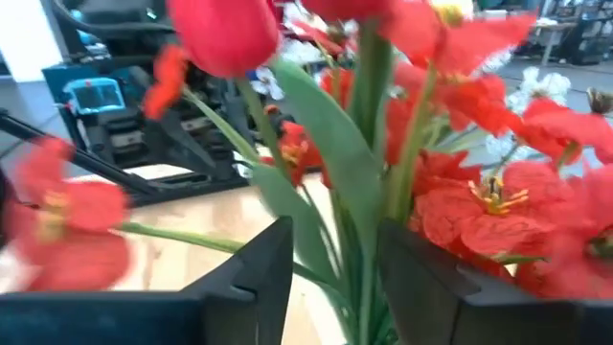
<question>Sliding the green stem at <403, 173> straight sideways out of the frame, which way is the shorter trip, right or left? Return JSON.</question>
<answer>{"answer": "right"}</answer>
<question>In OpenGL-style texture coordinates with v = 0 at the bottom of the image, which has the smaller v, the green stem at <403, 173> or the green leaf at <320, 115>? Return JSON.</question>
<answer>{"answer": "the green stem"}</answer>
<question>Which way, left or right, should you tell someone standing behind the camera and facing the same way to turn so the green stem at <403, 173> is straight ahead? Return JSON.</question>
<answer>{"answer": "right"}</answer>
